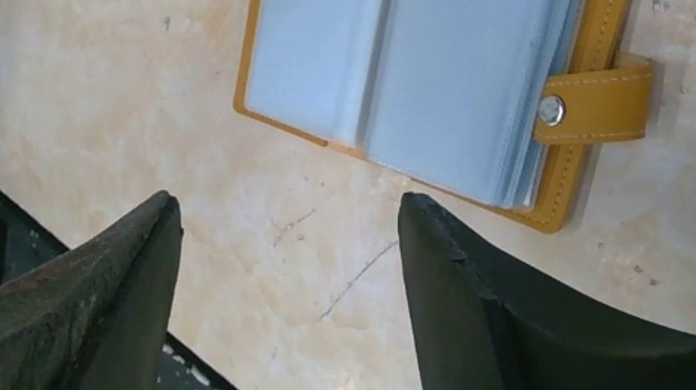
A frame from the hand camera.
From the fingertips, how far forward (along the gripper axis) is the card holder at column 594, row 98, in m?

0.046 m along the approach axis.

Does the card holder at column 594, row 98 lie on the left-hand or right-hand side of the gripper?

Confirmed: right.

